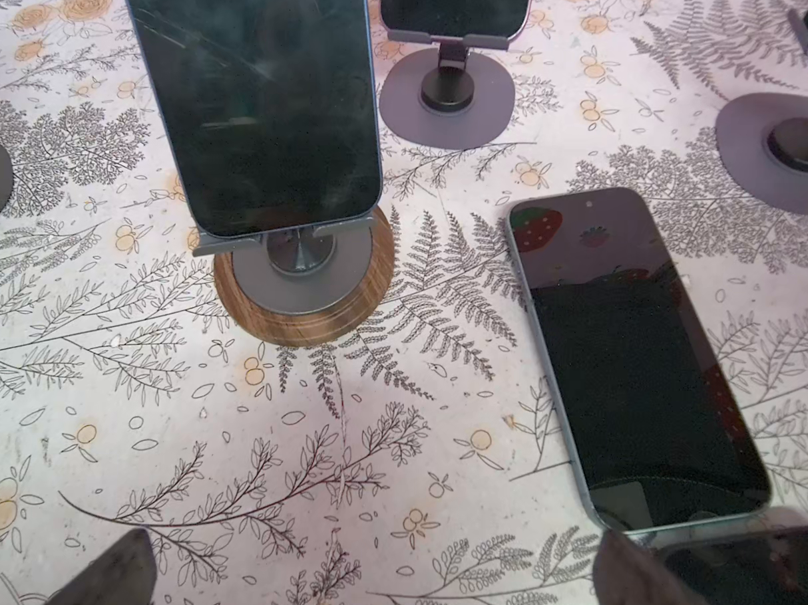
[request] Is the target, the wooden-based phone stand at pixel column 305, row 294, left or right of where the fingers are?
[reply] left
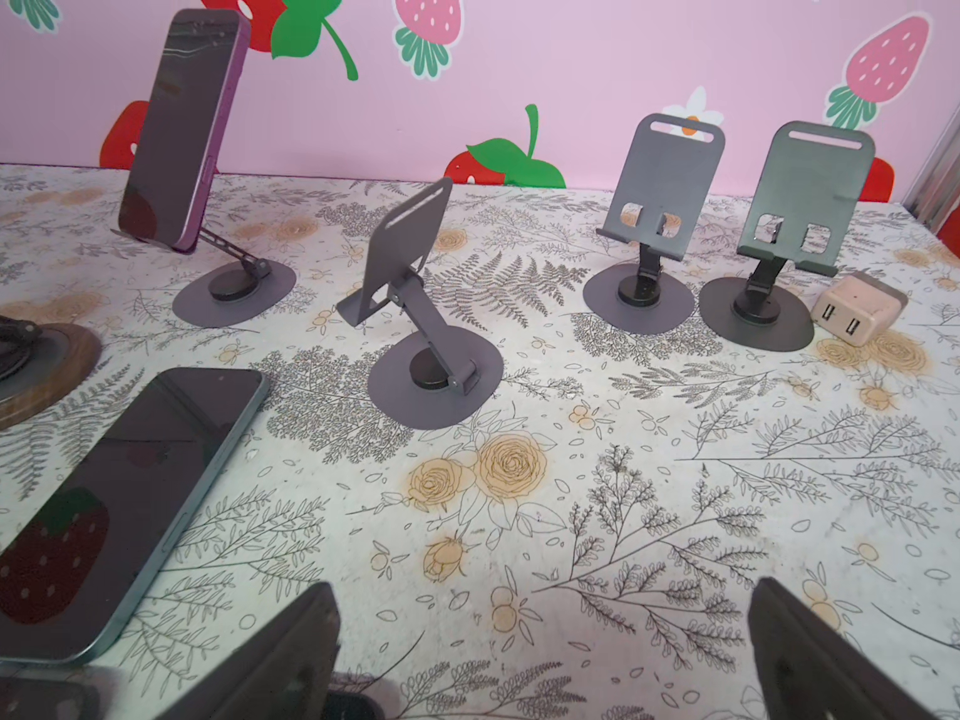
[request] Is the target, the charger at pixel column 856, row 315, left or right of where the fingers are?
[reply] right
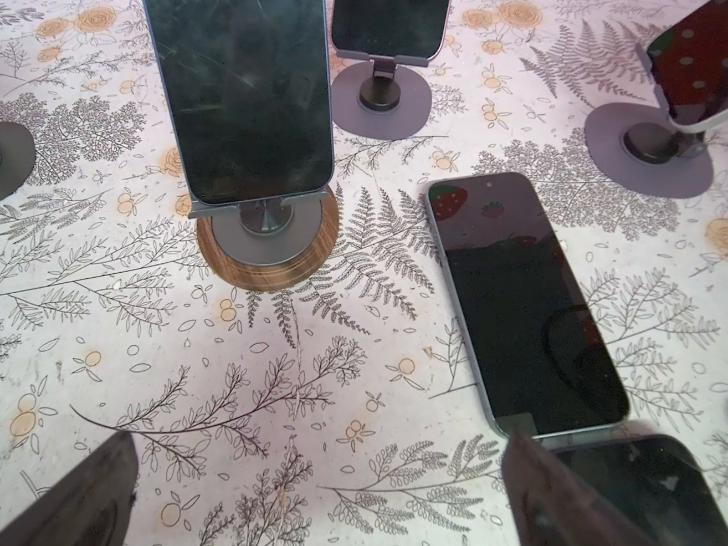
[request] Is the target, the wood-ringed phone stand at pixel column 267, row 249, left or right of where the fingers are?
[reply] left
